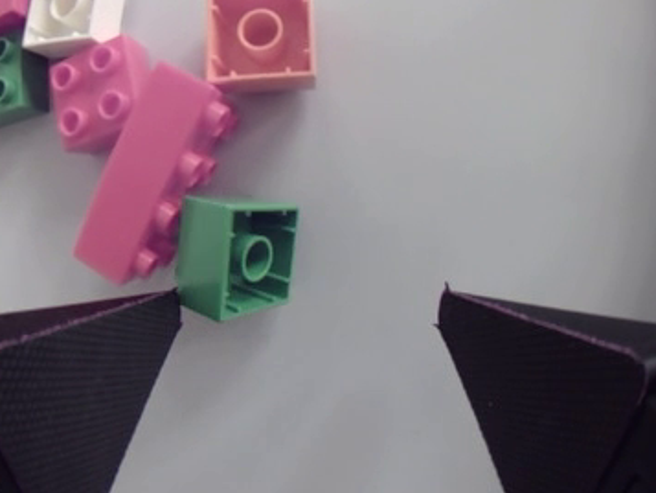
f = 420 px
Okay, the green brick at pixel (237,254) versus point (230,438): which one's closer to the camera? the green brick at pixel (237,254)
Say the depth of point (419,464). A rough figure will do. 0.16 metres
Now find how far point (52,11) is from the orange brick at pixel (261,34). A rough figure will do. 0.08 metres
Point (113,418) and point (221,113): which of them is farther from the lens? point (221,113)
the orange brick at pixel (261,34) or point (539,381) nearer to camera point (539,381)
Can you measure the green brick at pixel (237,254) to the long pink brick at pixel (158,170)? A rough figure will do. 0.03 metres
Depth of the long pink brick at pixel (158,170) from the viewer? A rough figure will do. 0.10 metres
